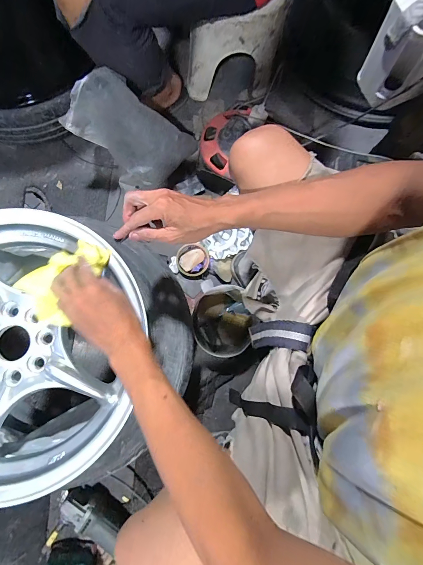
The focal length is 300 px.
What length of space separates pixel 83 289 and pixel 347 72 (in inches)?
35.39

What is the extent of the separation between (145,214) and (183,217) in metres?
0.06

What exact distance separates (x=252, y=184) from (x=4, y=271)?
19.78 inches

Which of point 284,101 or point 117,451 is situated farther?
point 284,101

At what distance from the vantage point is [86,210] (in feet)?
2.53

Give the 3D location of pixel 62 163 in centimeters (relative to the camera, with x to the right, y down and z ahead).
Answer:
(-44.9, -35.1, 82.4)

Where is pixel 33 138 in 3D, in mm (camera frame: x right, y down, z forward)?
(-485, -384, 739)

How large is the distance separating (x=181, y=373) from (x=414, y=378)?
1.379 ft

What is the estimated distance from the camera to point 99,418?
0.41 metres

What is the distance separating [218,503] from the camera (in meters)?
0.27

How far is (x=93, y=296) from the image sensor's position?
36.5 cm

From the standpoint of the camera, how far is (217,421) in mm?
721

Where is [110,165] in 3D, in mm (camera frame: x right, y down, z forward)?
(-303, -337, 832)

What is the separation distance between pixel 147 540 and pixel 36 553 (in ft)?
1.83

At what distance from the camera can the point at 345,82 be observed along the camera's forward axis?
0.88 meters

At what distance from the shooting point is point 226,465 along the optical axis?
307mm

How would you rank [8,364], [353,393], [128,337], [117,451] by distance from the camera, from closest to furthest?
[353,393], [128,337], [8,364], [117,451]

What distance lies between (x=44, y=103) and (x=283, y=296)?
0.73 m

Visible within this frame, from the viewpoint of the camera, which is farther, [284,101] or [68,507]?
[284,101]

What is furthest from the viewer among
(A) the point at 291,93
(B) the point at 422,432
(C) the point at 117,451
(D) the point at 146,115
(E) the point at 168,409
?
(A) the point at 291,93

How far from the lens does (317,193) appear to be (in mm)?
411

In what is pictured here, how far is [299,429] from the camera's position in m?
0.40

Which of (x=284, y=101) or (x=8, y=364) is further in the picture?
(x=284, y=101)
